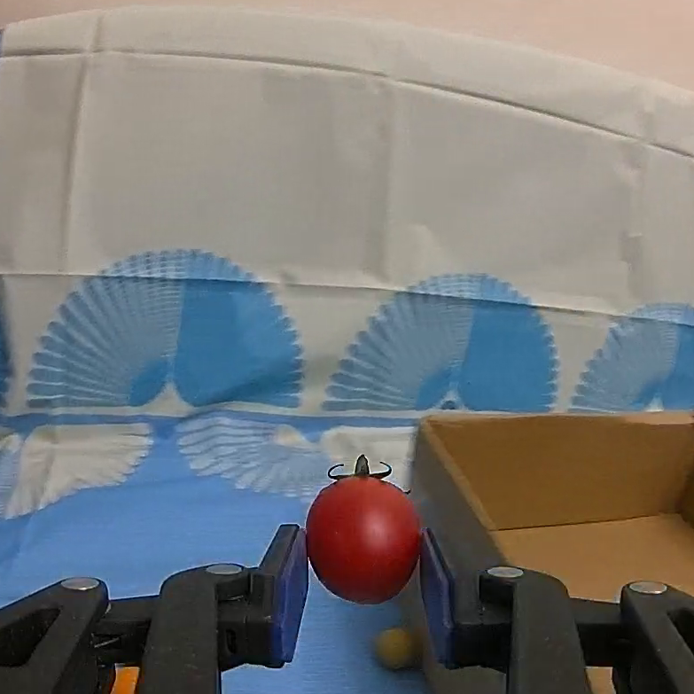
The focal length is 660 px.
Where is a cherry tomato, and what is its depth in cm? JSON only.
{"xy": [363, 527], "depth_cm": 14.2}
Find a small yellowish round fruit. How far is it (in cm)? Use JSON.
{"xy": [397, 648], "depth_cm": 40.8}
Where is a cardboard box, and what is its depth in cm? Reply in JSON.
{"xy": [604, 503], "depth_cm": 52.3}
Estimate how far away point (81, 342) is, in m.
0.581
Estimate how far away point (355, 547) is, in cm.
14.0
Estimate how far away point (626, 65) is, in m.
0.821
